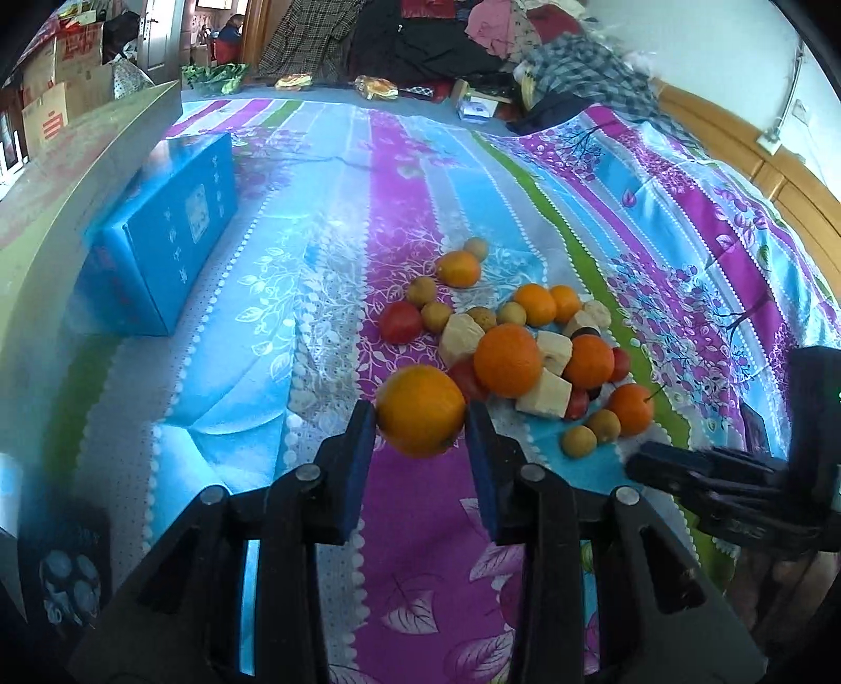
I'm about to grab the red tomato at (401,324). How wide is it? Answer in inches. ~1.1 in
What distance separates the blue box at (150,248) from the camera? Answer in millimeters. ~128 mm
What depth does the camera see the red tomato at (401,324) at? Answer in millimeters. ~207 mm
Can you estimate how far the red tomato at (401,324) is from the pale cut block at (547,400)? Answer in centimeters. ~10.4 cm
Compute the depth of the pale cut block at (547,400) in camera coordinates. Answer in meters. ~0.184 m
